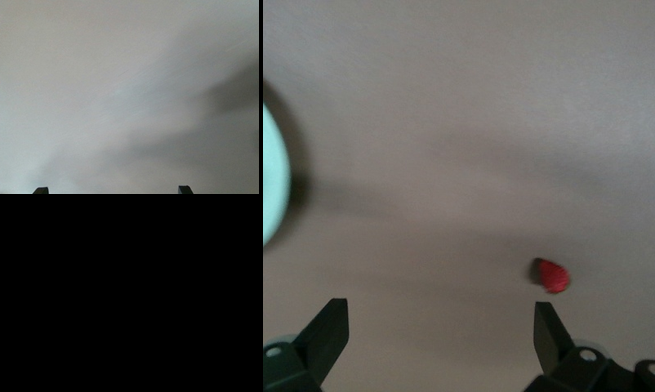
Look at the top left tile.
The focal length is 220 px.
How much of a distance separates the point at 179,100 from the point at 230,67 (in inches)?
1.90

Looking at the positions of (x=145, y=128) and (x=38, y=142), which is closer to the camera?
(x=145, y=128)

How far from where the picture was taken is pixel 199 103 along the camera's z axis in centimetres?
17.6

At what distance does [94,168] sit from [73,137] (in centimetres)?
5.3

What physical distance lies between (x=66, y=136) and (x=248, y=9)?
259 millimetres

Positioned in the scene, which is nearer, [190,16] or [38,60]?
[190,16]

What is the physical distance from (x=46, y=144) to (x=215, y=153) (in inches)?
10.47

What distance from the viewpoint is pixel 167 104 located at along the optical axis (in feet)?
0.634

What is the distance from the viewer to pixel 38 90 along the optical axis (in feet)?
1.001

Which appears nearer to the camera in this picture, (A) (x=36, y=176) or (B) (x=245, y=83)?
(B) (x=245, y=83)

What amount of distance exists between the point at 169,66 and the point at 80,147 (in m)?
0.180

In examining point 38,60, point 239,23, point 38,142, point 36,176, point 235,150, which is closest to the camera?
point 239,23

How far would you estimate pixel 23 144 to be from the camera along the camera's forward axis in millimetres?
395

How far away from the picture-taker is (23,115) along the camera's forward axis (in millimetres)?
355

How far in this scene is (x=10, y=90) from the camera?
0.351 metres

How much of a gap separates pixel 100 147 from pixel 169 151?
3.91 inches

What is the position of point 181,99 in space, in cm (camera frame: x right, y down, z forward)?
(4.4, 0.2, 18.4)

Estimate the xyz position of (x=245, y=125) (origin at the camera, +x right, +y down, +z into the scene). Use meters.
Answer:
(0.086, 0.021, 0.161)

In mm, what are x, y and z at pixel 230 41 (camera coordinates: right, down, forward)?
(68, -38, 149)

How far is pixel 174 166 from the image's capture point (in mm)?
213

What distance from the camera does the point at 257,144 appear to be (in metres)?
0.160

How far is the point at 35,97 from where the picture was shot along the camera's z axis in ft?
1.034

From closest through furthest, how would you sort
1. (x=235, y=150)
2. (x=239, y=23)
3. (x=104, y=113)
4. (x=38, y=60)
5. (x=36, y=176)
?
(x=239, y=23) < (x=235, y=150) < (x=104, y=113) < (x=38, y=60) < (x=36, y=176)
